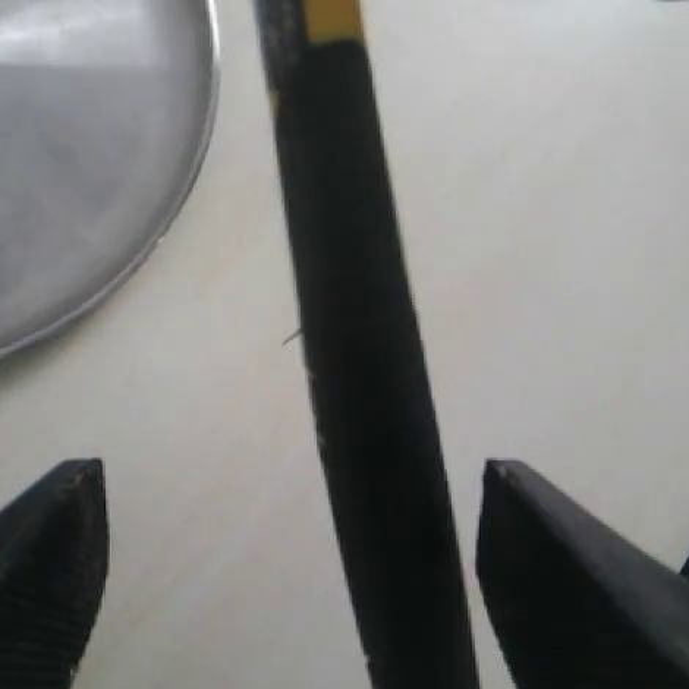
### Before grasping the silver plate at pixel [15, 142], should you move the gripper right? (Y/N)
N

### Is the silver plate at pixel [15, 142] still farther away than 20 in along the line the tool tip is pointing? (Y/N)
N

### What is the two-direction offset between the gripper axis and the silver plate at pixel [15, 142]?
left 4.5 in, up 1.4 in

